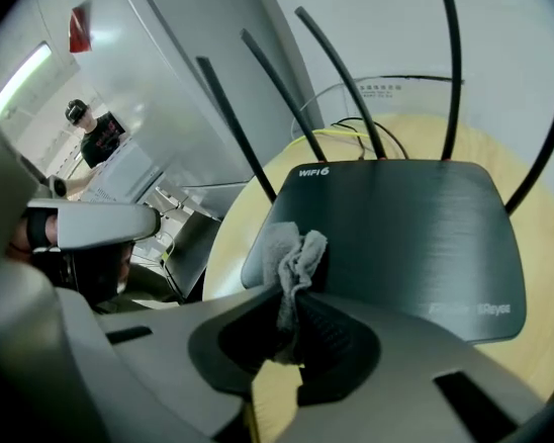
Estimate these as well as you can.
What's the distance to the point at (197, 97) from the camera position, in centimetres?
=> about 23.0 centimetres
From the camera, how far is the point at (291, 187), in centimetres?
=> about 18.9 centimetres
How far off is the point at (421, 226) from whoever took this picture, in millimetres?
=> about 94 millimetres
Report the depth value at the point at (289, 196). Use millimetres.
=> about 181 millimetres
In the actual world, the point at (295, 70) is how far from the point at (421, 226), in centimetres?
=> about 75.6 centimetres
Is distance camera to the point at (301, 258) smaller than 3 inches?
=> no
